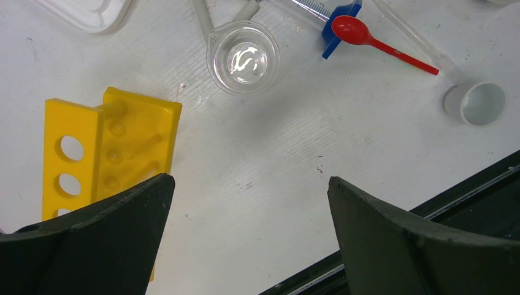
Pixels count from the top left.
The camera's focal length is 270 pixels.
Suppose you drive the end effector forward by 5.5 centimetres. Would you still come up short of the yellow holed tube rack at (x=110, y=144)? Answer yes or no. Yes
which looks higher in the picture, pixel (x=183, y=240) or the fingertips The fingertips
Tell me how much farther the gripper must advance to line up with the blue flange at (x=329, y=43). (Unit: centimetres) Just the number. 14
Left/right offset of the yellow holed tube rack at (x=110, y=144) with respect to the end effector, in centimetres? 15 left
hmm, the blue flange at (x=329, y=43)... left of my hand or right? right
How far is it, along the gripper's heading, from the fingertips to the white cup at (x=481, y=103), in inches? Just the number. 5
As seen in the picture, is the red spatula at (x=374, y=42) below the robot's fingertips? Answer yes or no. No
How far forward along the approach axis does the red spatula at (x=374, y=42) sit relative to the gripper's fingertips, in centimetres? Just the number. 14
